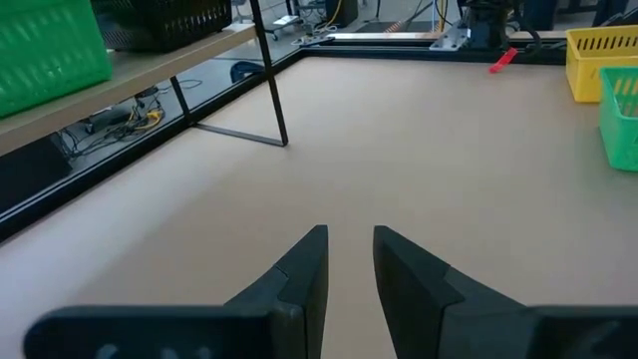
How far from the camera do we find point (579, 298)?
0.670 feet

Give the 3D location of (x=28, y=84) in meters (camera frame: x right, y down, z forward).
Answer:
(-0.198, -0.066, 0.215)

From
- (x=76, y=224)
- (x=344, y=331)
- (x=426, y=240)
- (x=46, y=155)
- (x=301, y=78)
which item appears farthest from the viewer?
(x=46, y=155)

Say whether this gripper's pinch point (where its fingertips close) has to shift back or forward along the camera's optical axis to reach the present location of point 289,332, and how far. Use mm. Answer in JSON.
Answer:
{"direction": "back", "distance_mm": 68}

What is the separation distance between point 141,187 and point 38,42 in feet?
0.705

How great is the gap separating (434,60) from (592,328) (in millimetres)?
604

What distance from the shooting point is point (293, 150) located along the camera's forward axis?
0.407 metres

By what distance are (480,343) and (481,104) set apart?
1.429 feet

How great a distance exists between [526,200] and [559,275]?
7.6 centimetres

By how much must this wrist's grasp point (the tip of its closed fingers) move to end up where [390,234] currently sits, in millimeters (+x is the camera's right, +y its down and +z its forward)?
(10, -3, -13)

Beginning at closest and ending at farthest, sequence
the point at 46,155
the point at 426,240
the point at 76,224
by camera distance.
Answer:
1. the point at 426,240
2. the point at 76,224
3. the point at 46,155

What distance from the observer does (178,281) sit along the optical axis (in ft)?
0.888

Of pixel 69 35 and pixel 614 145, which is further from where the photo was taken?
pixel 614 145

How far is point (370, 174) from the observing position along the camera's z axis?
344 mm

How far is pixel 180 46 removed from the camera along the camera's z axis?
303 mm

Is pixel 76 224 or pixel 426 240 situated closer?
pixel 426 240

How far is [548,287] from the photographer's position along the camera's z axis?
213mm

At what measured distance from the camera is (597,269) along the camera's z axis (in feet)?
0.712

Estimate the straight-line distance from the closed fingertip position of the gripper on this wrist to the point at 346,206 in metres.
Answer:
0.199

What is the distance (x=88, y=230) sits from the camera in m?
0.346

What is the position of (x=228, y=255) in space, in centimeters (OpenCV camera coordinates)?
(-8.2, 6.5, 28.5)

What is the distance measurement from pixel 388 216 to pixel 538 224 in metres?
0.118

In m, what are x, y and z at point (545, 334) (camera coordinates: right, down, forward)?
(0.025, 0.017, 0.035)

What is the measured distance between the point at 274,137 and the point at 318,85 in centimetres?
17.3

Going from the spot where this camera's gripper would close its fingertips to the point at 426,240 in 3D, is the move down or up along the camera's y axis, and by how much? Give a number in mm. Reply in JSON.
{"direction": "down", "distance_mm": 28}

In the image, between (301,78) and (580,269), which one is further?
(301,78)

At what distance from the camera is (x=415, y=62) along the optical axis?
57.4 centimetres
